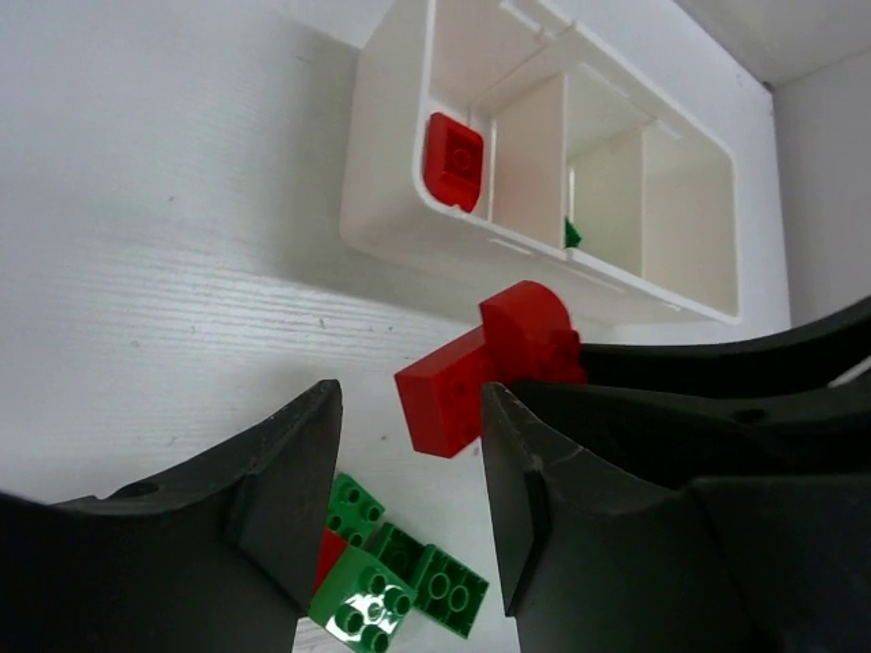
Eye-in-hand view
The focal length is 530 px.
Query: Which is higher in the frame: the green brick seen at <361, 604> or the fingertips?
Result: the fingertips
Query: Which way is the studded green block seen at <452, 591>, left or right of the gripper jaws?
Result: right
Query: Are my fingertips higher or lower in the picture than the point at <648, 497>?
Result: higher
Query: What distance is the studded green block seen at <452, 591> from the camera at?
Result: 28.0 cm
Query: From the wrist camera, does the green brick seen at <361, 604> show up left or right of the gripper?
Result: left
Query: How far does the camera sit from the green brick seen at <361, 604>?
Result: 20.6 cm
